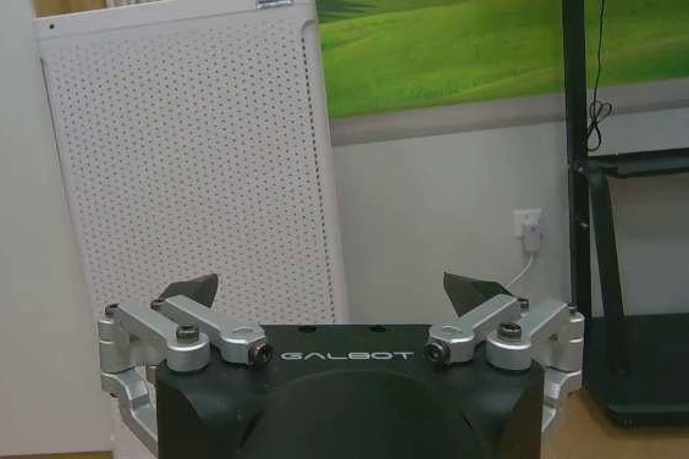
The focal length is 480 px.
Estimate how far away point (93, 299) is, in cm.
101.9
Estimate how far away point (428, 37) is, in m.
1.392
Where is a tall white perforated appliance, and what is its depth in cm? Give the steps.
Position in the image: (189, 108)
Edges: (65, 181), (329, 151)
Span in pixels = sqrt((329 - 65)^2 + (181 - 151)^2) = 266 px
Real span ≈ 54.2 cm
Depth = focal length * real span / span in pixels = 480 * 54.2 / 266 = 97.8 cm
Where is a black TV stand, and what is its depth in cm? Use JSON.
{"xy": [640, 358], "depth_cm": 123.7}
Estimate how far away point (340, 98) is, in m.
1.441
